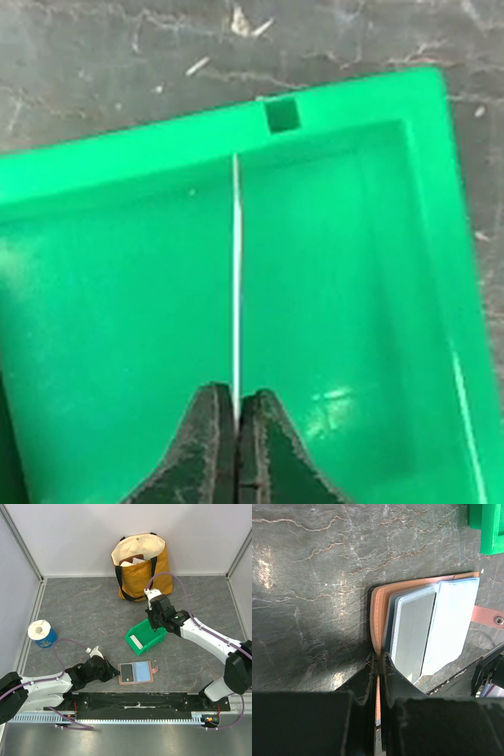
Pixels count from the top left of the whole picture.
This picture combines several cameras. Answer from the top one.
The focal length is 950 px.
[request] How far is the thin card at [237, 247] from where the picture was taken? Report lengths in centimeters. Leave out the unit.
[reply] 27.9
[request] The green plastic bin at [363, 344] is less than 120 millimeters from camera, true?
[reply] nope
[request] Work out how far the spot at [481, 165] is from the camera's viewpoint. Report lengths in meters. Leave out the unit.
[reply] 0.284
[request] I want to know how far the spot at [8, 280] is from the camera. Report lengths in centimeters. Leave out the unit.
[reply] 28.0
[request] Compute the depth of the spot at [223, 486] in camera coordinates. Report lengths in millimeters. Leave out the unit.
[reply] 102
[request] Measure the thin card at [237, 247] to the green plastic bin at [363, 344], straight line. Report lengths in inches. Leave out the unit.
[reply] 1.9
